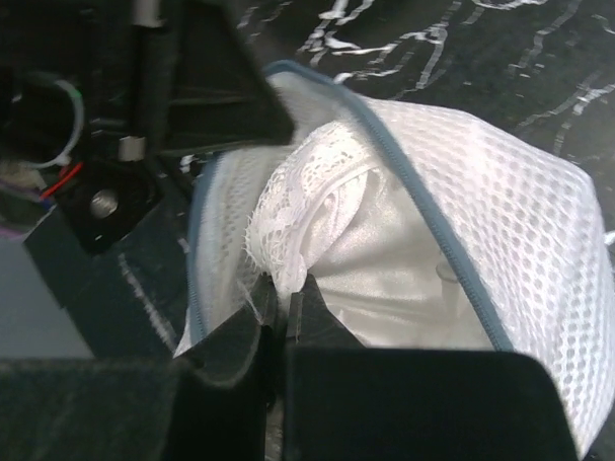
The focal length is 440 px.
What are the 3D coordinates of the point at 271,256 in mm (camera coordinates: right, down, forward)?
(-10, 7, 123)

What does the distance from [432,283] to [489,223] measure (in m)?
0.03

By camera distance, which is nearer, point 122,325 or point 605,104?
point 605,104

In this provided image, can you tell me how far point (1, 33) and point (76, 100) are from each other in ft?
0.60

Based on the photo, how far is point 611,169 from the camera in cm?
21.9

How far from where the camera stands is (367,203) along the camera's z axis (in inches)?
5.23

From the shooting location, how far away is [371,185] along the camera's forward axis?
13.2cm

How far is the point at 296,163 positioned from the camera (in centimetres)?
12.6

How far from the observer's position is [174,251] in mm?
291

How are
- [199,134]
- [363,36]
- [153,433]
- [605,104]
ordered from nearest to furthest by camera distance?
[153,433]
[199,134]
[605,104]
[363,36]

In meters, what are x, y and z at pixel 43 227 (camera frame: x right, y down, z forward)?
(-0.196, -0.002, 0.325)

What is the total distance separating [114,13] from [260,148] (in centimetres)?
9.9

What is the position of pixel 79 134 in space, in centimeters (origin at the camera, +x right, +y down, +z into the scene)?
(-15.9, -6.7, 30.7)

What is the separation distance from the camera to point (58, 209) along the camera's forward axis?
322 millimetres

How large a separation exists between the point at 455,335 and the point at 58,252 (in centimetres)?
28.6

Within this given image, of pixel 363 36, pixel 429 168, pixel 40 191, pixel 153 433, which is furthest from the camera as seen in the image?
pixel 40 191

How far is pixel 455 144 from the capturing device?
5.38 inches

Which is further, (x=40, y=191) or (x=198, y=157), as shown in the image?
(x=40, y=191)

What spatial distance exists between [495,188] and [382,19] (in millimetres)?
172

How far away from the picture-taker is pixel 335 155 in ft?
0.41

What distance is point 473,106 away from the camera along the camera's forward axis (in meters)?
0.24

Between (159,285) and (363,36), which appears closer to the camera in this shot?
(363,36)

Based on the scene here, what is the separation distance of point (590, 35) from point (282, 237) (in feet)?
0.71
